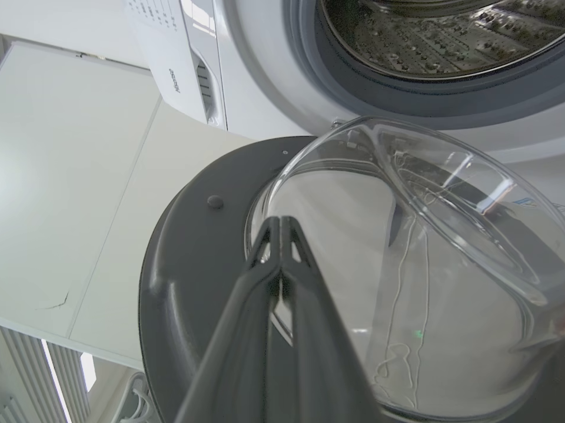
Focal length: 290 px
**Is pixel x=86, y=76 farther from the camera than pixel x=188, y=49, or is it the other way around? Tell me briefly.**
The more distant is pixel x=86, y=76.

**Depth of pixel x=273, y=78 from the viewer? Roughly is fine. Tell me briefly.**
40 cm.

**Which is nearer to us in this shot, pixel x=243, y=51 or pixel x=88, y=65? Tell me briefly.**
Pixel x=243, y=51 is the nearer one.

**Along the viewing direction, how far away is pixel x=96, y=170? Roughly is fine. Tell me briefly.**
Somewhere near 114 cm.

